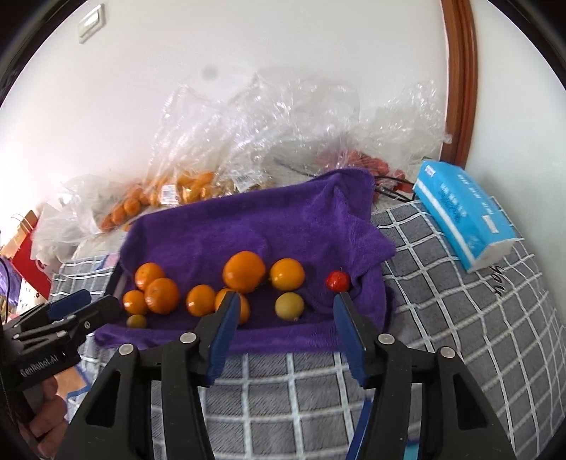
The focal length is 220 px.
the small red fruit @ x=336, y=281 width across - 0.9 inches.
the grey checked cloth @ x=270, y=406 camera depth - 5.8 inches.
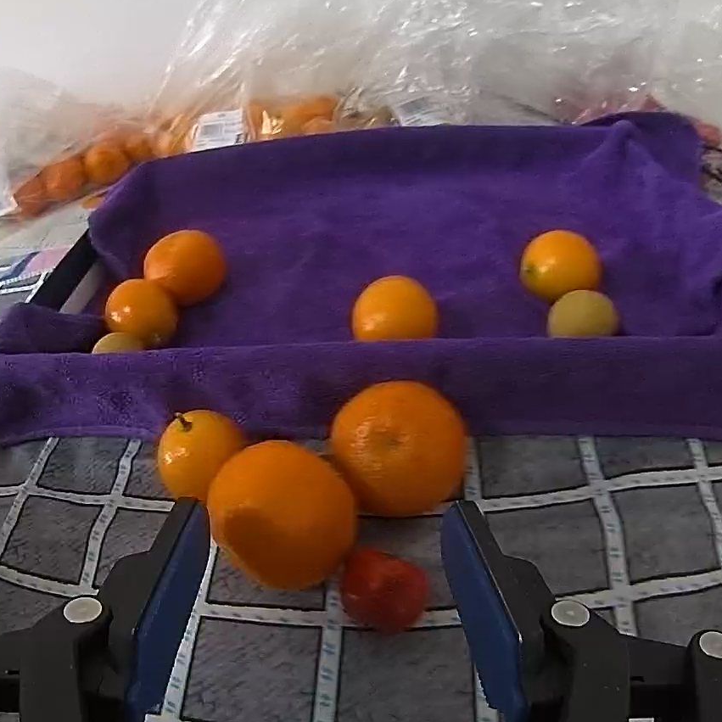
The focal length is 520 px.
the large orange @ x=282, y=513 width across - 1.6 inches.
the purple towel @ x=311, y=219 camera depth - 11.4 inches.
